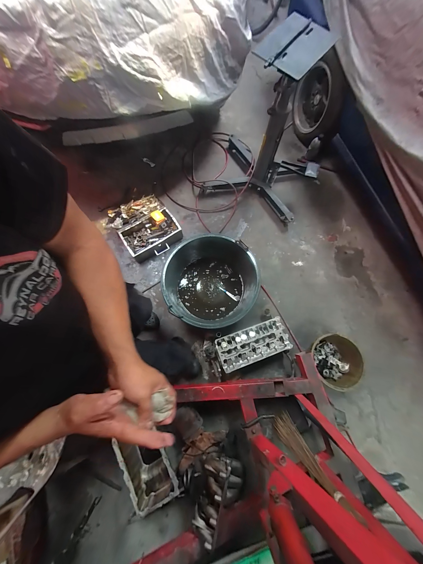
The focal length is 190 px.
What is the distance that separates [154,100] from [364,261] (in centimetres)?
176.5

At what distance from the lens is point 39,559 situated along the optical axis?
89.4 centimetres

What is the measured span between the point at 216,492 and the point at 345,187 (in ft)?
7.164

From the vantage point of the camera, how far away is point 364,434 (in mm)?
1151

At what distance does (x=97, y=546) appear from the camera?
1.055 metres

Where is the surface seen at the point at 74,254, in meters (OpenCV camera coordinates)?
(-0.214, -0.044, 0.295)

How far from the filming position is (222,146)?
72.22 inches

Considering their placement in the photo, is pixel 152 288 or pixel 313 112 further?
pixel 313 112

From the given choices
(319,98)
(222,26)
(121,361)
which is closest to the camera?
(121,361)

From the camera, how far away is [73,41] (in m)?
0.813

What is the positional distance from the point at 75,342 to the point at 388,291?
1.829m

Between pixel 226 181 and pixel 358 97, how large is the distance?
0.933 meters

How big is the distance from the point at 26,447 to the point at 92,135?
157.7 centimetres

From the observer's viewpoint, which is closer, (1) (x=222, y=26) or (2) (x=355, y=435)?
(1) (x=222, y=26)

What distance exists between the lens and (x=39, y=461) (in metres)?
0.761

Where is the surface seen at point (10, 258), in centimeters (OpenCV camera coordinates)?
(-18.9, -2.2, 17.8)

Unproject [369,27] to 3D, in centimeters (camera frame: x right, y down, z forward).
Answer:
(85.0, -137.3, 101.7)

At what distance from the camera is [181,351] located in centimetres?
104.0

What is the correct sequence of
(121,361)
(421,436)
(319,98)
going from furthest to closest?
(319,98), (421,436), (121,361)

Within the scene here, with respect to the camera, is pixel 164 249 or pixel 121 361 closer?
pixel 121 361

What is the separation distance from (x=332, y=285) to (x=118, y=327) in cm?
148.0

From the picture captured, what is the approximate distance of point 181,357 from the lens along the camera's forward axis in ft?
3.389

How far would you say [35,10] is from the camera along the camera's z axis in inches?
29.53
